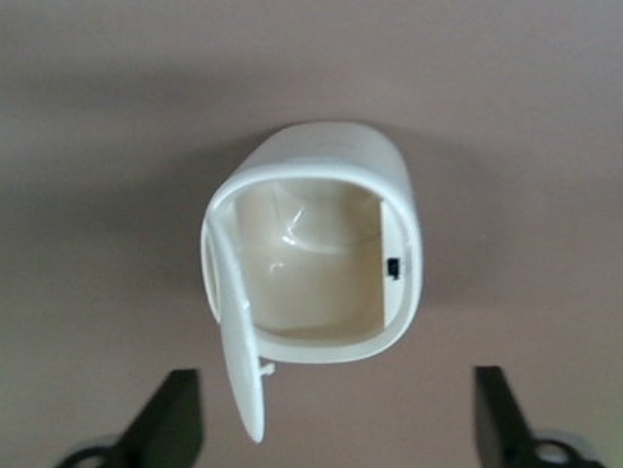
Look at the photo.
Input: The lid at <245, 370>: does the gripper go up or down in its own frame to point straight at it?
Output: down
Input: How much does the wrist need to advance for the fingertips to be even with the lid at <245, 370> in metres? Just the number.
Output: 0.182
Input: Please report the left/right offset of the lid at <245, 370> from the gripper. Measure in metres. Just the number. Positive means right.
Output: -0.071
